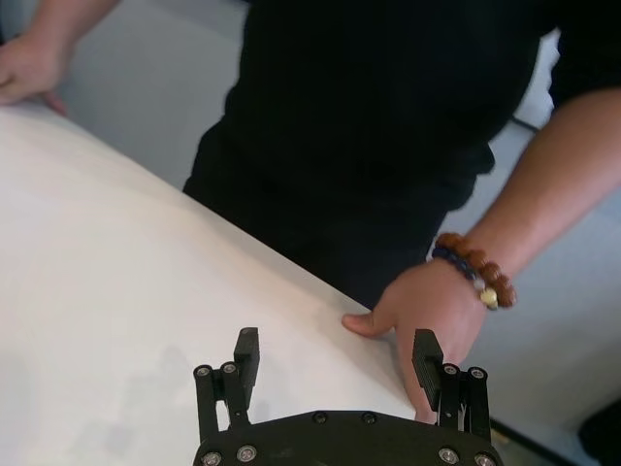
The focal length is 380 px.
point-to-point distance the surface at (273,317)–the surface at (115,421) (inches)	6
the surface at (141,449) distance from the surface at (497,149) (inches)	47
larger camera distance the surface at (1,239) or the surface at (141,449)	surface at (1,239)
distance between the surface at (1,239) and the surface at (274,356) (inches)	8
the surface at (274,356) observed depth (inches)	11
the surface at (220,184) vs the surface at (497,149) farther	surface at (497,149)
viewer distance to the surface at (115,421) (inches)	8
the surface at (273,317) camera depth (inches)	12
